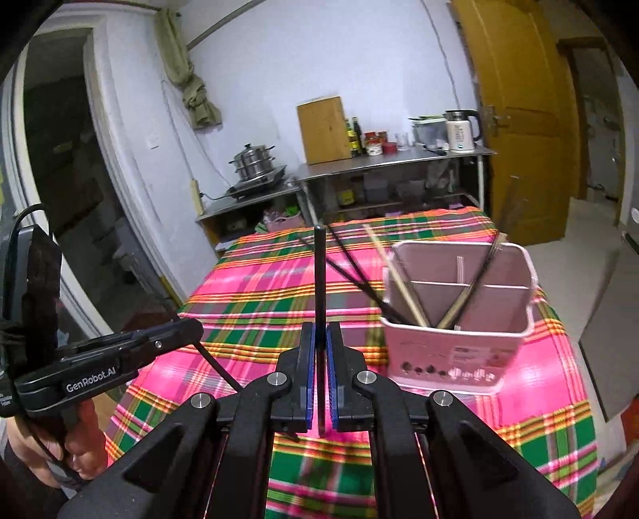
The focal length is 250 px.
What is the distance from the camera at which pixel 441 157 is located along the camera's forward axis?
3.393 feet

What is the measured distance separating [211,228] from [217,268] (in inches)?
39.39

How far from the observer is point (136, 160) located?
97.6 cm

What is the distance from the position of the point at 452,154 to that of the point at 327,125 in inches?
31.72

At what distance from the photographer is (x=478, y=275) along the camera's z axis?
175mm

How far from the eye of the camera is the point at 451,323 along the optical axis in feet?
0.657

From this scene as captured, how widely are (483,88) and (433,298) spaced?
144.6cm

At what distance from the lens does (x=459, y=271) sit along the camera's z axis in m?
0.223

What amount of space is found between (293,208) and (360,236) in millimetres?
882

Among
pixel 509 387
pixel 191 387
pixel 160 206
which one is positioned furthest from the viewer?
pixel 160 206

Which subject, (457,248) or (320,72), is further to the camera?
(320,72)

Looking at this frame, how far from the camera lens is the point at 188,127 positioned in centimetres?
130.9

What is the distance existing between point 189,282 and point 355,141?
139.7 centimetres

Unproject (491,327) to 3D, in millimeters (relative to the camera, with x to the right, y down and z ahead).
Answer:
(179, 61, 202)

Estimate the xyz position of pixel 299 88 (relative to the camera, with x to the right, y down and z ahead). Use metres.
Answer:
(-0.120, -1.203, 1.322)

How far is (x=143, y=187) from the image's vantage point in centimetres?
105.3

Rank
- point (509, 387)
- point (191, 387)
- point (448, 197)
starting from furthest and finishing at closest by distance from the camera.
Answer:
point (448, 197) → point (191, 387) → point (509, 387)

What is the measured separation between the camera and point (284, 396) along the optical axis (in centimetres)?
7.2

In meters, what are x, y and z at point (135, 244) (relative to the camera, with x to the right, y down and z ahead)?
(-1.456, -0.186, 1.576)

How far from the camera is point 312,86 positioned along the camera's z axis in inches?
51.38

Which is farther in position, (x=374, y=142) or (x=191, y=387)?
(x=374, y=142)

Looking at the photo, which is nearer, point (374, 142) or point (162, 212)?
point (162, 212)

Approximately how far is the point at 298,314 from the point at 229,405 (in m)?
0.345
